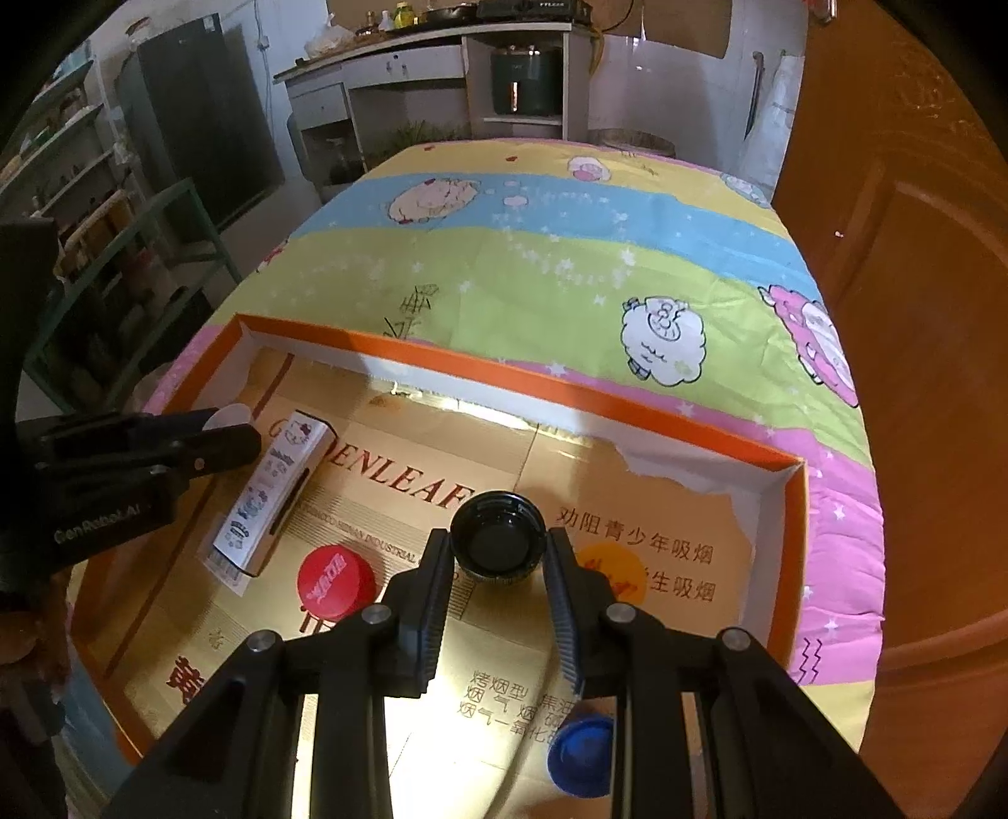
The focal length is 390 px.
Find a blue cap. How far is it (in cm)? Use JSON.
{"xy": [579, 760], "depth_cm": 8.9}
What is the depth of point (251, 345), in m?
0.20
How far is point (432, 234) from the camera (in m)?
0.27
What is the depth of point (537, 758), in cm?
10.0
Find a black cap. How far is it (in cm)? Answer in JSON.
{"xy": [498, 530], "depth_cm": 12.6}
